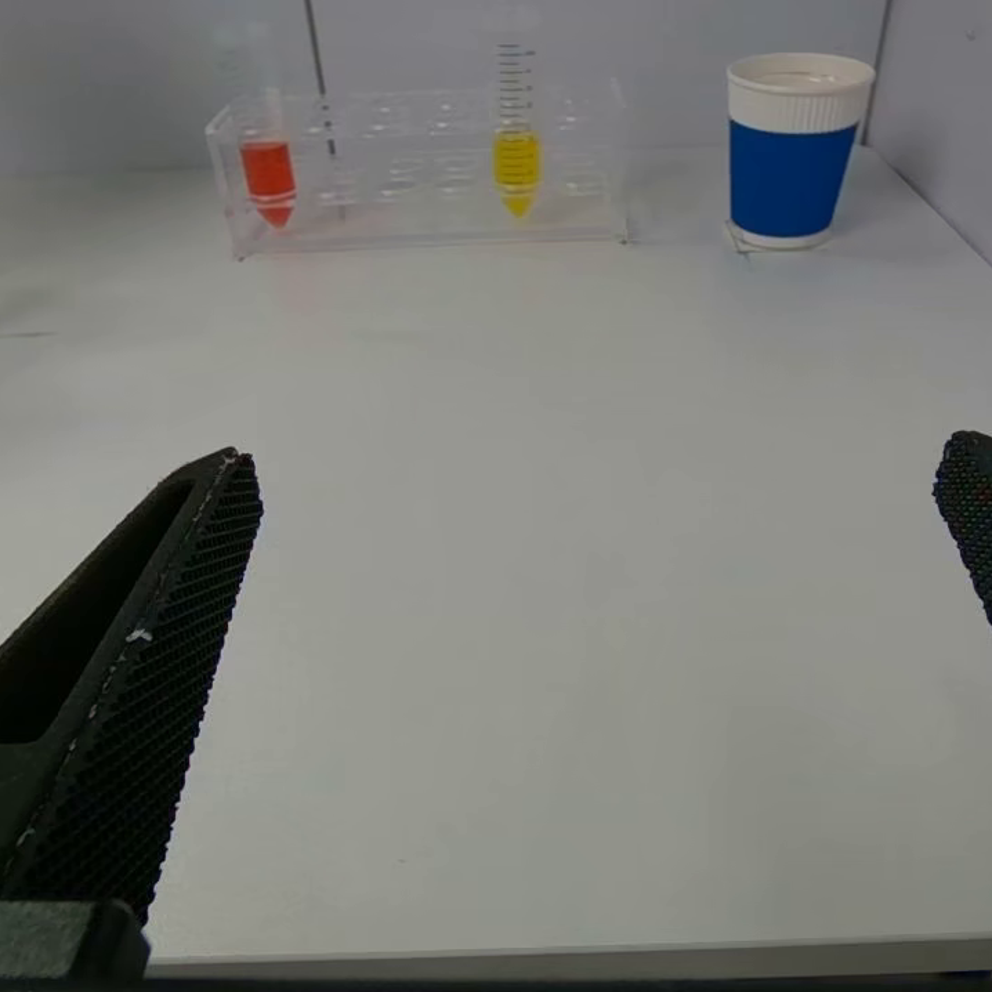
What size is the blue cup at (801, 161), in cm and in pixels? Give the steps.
Real span ≈ 10.8 cm
Edge pixels: (801, 54), (801, 248)
Span in pixels = 248 − 54 = 194 px
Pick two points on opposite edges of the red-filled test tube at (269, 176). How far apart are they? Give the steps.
Real span ≈ 4.9 cm
Edge pixels: (263, 140), (279, 228)
Span in pixels = √((279 − 263)² + (228 − 140)²) = 89 px
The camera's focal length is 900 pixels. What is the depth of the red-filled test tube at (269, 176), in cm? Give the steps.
Distance from the camera = focal length × real span ÷ span in pixels = 900 × 4.9 ÷ 89 = 49.6 cm
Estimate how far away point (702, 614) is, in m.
0.293
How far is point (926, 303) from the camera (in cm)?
45.9
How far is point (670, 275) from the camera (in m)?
0.496
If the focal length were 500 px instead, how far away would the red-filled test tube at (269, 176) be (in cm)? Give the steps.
Distance from the camera = focal length × real span ÷ span in pixels = 500 × 4.9 ÷ 89 = 27.5 cm
